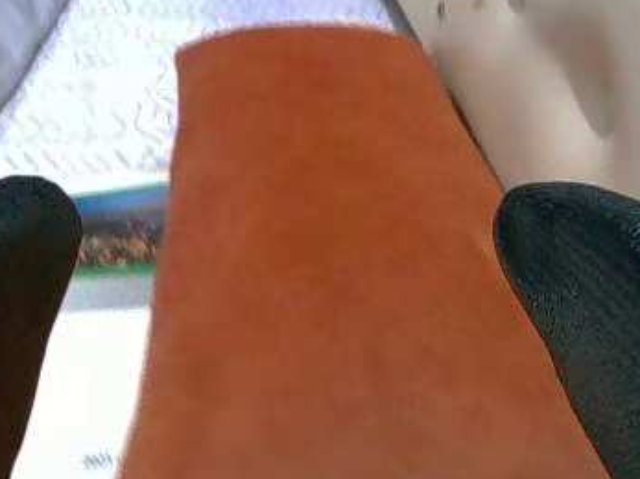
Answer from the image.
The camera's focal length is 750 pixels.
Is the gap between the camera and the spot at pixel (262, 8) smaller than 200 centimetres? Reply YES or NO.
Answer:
YES.
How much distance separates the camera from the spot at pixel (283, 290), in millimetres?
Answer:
389
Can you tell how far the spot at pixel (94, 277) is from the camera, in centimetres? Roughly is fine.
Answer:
51
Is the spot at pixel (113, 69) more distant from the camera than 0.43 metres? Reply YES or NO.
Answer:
YES.
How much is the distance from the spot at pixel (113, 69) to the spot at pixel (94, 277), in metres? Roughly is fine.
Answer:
0.31
